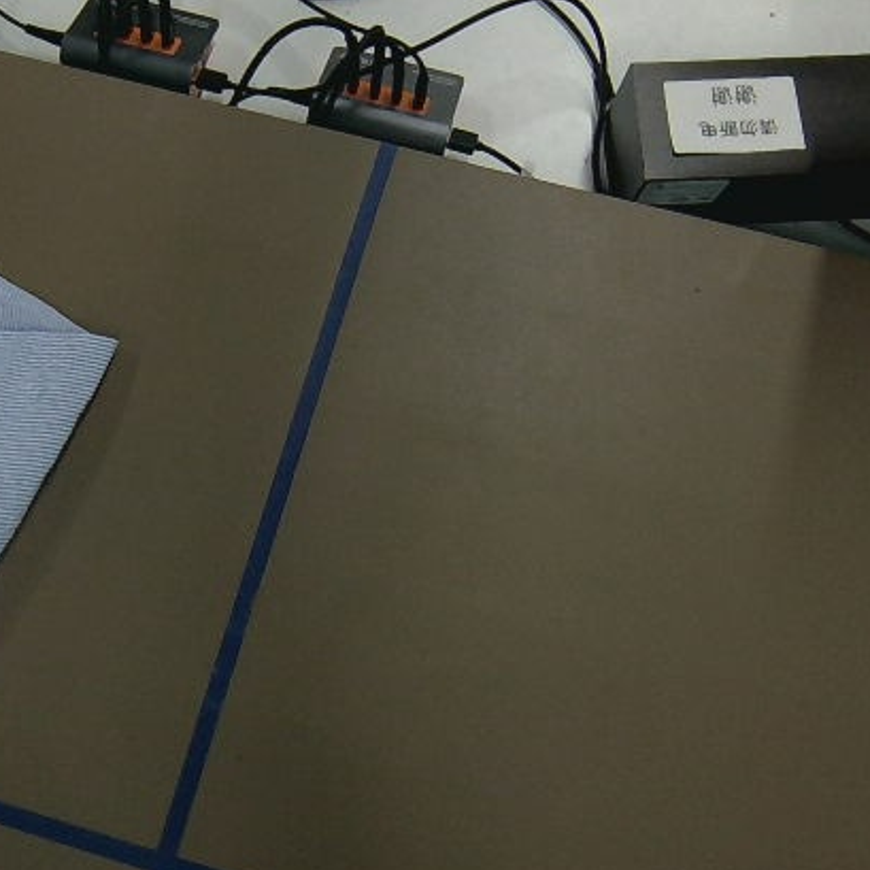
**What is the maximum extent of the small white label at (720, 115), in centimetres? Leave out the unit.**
7.9

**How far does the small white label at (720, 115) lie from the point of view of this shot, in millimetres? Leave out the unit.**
596

